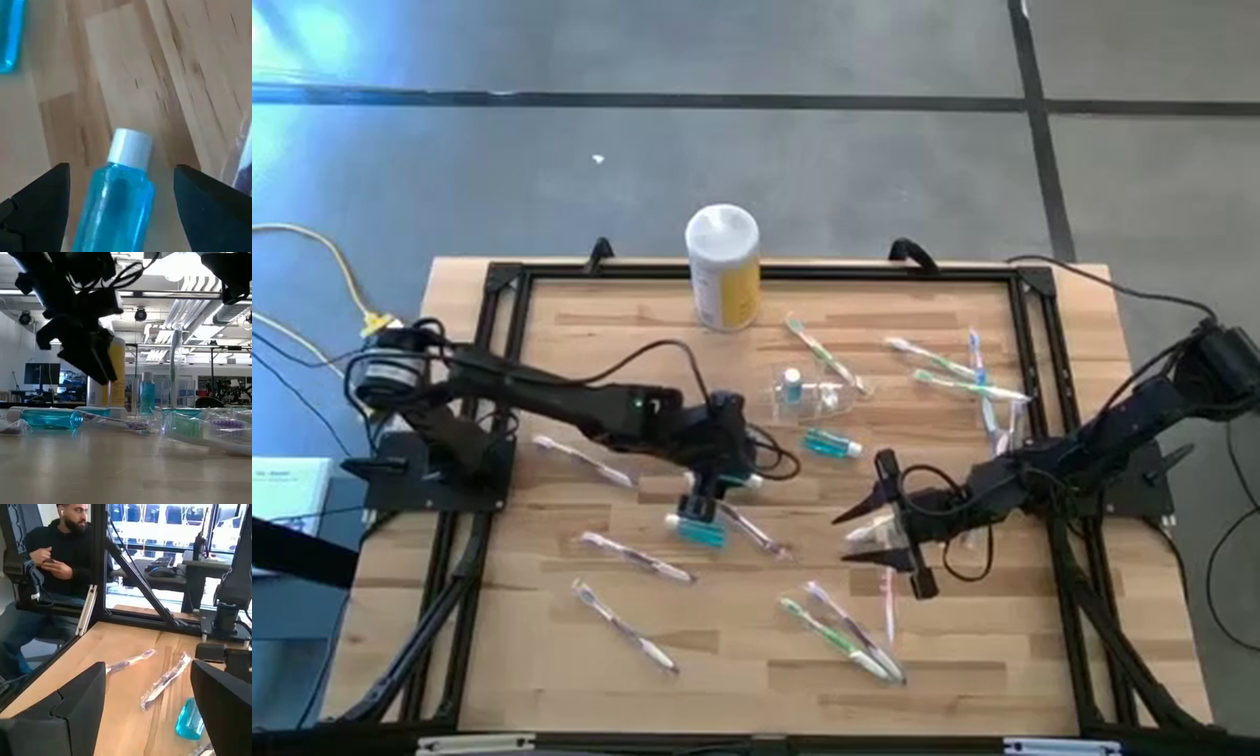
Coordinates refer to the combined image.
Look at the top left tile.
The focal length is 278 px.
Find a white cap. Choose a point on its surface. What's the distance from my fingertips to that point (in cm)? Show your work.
Where the fingertips would meet: pixel (122, 182), depth ≈ 11.0 cm
White cap: pixel (131, 149), depth ≈ 15.2 cm
Forward = object depth − fingertip depth = 15.2 − 11.0 = 4.2 cm
Right of the fingertips ≈ 0.9 cm
Down from the fingertips ≈ -1.1 cm
Distance = √(forward² + right² + down²) = √(4.2² + 0.9² + (-1.1)²) = 4.4 cm
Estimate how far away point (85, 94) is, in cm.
18.6
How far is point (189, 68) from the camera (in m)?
0.17
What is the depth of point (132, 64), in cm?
18.3
